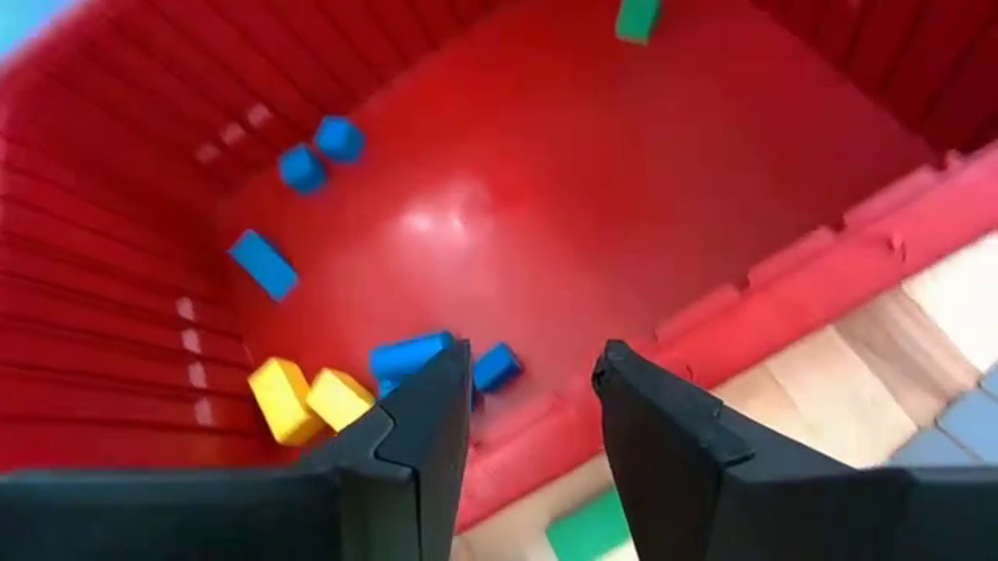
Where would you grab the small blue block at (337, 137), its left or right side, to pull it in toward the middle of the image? right
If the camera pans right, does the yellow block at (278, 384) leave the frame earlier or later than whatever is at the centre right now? earlier
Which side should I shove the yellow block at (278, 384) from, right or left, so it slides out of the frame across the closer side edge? right
